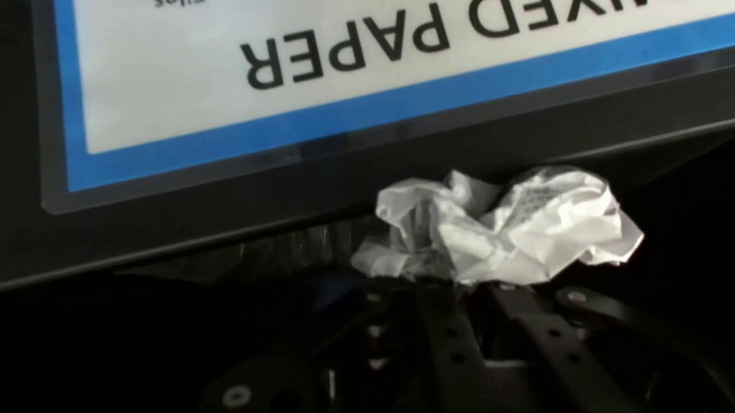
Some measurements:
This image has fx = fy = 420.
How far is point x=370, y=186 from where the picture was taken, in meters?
0.130 m

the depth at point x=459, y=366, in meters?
0.085 m

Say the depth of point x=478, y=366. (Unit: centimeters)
8.6 cm

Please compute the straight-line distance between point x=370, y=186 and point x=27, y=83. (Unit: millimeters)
117 mm

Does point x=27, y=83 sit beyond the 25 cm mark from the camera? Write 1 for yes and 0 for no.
0

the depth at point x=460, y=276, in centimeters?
13.3 cm

